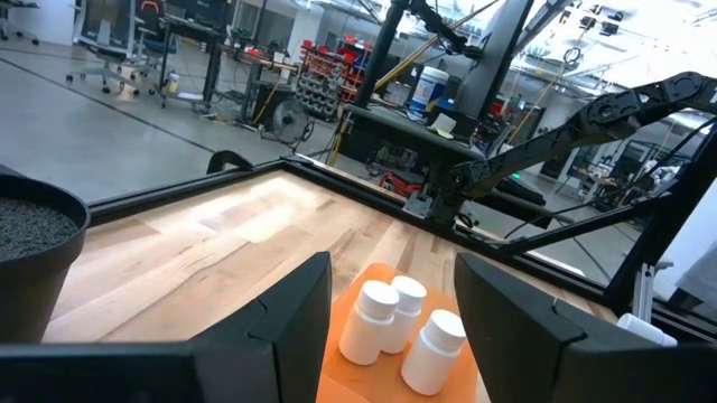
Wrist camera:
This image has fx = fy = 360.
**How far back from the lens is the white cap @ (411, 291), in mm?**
approximately 351 millimetres

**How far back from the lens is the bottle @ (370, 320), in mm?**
approximately 322 millimetres

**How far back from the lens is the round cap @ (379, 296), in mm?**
approximately 326 millimetres

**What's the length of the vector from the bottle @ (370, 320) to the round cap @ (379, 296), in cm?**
approximately 2.3 centimetres

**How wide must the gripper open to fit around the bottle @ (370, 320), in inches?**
approximately 1.4 inches

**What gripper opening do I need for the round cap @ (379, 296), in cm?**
approximately 3.3 centimetres

